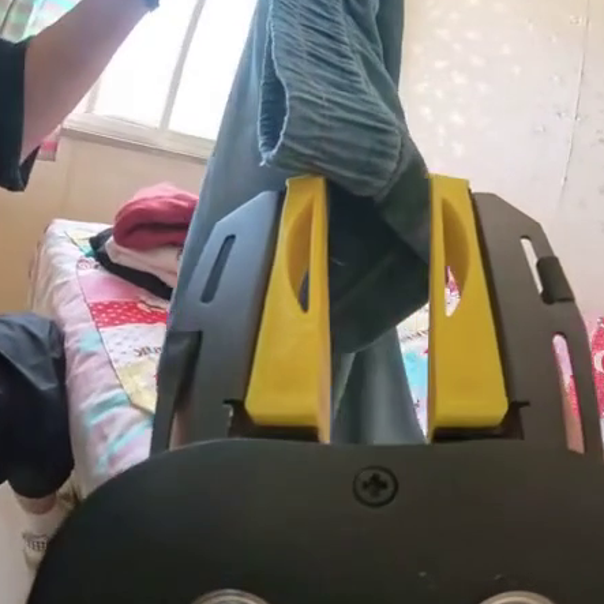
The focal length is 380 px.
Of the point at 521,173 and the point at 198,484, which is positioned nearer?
the point at 198,484

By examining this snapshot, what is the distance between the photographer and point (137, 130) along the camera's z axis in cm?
170.5

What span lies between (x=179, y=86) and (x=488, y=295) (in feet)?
7.11

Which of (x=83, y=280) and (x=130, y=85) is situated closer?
(x=83, y=280)

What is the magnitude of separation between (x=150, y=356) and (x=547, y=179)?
183.5 cm

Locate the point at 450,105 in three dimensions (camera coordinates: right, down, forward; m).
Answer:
(0.858, -1.123, 1.914)

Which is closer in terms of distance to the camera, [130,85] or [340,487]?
[340,487]

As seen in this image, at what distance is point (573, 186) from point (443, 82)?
1.03m

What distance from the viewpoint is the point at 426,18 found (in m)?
1.93

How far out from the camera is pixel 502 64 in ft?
5.28

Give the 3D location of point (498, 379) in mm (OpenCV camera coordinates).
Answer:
(35, 16, 65)

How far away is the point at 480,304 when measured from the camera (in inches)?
2.96

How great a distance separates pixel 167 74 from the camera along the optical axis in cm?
176.3

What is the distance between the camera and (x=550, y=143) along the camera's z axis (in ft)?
4.95

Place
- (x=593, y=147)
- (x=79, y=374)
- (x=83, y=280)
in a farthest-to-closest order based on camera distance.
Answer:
(x=593, y=147), (x=83, y=280), (x=79, y=374)

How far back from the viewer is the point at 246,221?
9.7 cm

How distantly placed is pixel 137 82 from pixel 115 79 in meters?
0.12

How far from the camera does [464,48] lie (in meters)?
1.76

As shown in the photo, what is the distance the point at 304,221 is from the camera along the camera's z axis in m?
0.10

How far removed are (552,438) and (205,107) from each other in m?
2.30

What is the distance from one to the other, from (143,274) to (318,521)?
96.5 centimetres

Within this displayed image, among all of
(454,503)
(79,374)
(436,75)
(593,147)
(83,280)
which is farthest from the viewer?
(436,75)

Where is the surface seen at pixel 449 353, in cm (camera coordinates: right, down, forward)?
(2.7, 1.1, 7.1)
